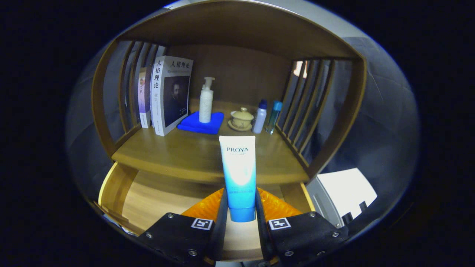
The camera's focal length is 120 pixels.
the countertop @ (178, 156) distance from lens (meters): 0.260
the tube physical width (meters): 0.035
straight-line distance the countertop to the open drawer @ (148, 196) (meters): 0.180
